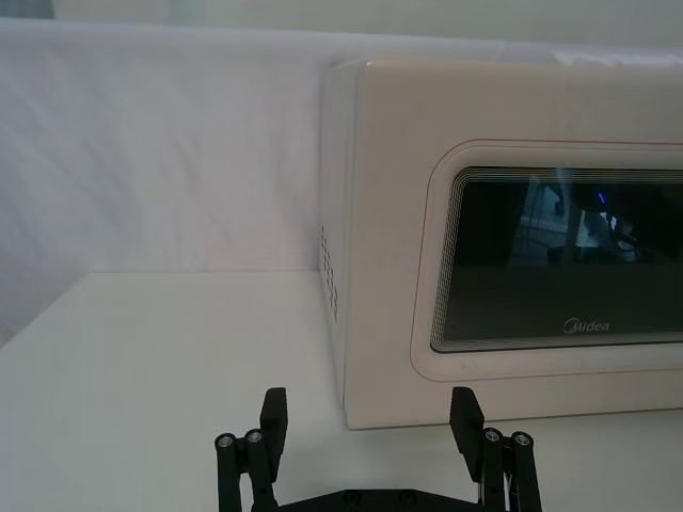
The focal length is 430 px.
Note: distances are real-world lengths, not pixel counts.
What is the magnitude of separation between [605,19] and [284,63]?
0.499 meters

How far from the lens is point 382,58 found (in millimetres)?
207

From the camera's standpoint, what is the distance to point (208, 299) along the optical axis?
0.502 metres

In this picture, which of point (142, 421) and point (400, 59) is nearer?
point (400, 59)

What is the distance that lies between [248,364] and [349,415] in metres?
0.142

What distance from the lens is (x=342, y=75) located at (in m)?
0.293

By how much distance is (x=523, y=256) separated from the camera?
0.858ft

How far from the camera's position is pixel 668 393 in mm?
321

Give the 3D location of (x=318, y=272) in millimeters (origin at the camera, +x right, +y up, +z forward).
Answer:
(-36, -22, 581)

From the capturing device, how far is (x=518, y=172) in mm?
235

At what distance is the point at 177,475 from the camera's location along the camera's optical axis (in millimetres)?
295

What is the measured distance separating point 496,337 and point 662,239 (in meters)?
0.122

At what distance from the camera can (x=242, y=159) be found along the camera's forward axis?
0.512 m

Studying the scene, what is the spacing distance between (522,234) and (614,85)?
90mm

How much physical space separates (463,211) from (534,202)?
43 millimetres

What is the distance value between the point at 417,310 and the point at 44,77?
0.474 meters

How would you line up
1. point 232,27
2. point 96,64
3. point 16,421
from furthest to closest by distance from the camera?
point 232,27, point 96,64, point 16,421

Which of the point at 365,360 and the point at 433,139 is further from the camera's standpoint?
the point at 365,360

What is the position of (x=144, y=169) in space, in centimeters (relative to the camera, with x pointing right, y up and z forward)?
(-24.0, 10.5, 50.5)

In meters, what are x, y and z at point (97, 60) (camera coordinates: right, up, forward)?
(-0.266, 0.212, 0.451)

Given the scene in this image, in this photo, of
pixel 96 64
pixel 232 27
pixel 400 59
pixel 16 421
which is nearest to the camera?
pixel 400 59

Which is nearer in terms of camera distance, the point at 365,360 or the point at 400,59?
the point at 400,59

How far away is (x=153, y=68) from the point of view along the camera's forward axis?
461 millimetres
